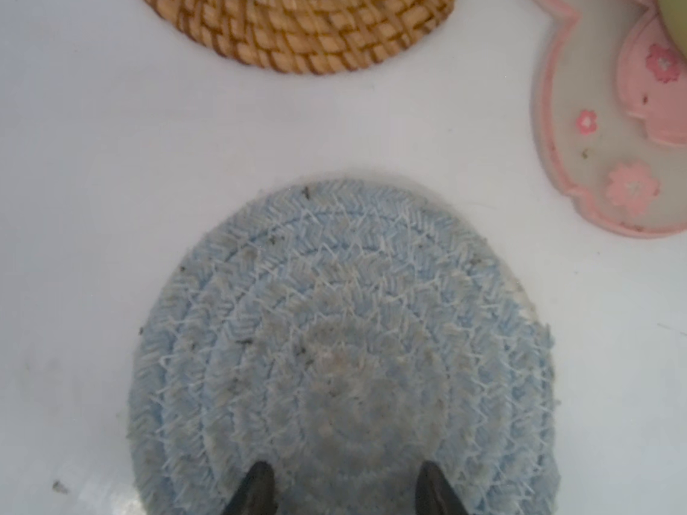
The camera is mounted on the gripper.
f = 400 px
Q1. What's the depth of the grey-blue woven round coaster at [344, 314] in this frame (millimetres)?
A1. 101 mm

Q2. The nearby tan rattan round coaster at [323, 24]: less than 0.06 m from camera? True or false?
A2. False

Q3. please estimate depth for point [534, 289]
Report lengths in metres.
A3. 0.11 m

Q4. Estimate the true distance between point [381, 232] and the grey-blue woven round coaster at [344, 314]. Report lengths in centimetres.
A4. 2 cm

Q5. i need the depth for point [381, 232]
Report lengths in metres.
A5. 0.10 m

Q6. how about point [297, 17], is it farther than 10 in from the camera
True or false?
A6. False

